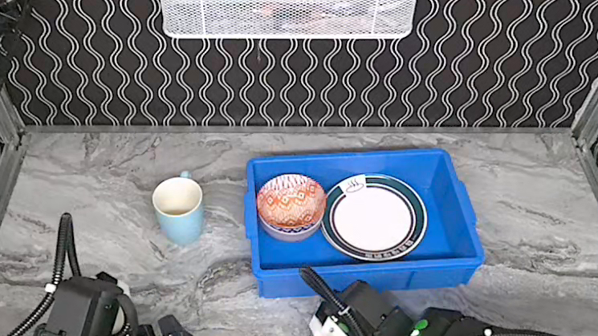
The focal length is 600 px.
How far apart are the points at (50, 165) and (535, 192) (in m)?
0.94
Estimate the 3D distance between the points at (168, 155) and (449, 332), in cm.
71.4
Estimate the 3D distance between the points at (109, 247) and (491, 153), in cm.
76.1
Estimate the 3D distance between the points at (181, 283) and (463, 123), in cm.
68.0
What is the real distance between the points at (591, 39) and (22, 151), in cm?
111.7
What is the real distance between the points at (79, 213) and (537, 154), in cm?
89.8
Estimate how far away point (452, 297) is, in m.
0.99
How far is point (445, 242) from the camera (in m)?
1.05
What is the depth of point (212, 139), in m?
1.21
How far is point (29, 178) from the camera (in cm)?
114.9
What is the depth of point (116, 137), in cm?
121.0
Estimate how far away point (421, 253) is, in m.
1.00
